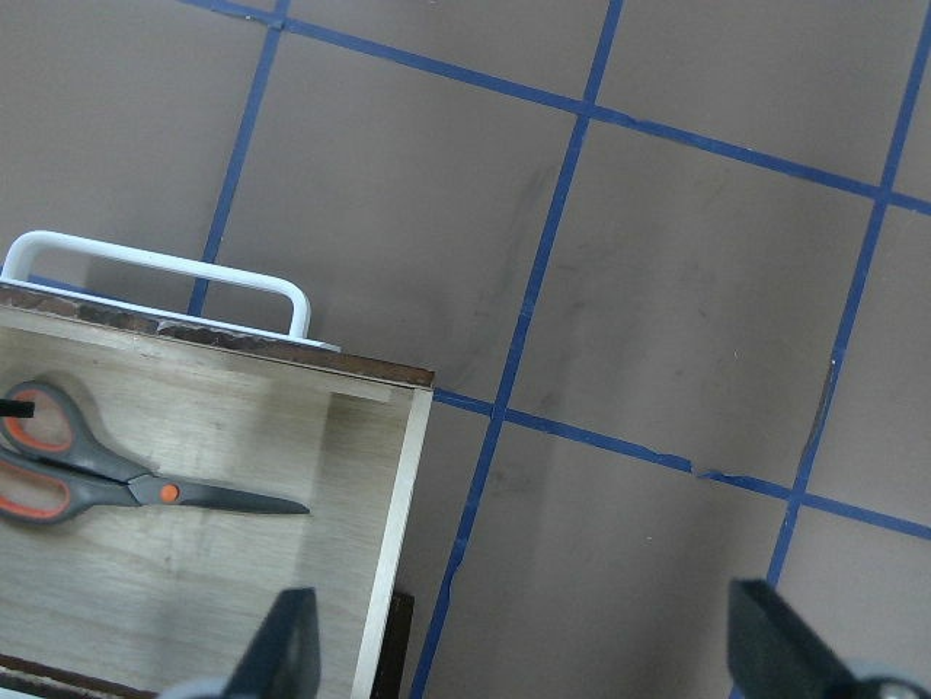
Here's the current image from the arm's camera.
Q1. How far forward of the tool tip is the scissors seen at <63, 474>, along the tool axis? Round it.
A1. Roughly 23 cm ahead of the tips.

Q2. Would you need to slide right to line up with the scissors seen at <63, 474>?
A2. no

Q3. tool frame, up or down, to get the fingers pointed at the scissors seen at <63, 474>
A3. It's down in the gripper's frame.

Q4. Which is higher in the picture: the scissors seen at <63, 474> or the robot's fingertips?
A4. In the picture, the scissors seen at <63, 474> appears higher than the robot's fingertips.

